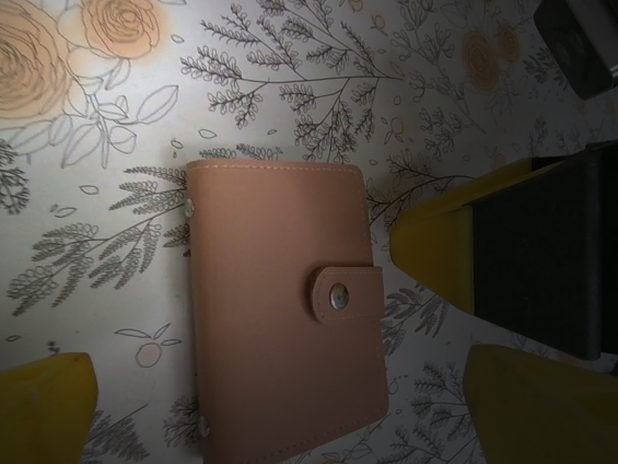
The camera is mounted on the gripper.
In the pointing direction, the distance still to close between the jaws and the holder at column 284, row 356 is 4.4 cm.
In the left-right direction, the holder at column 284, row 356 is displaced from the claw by 0.3 cm right.
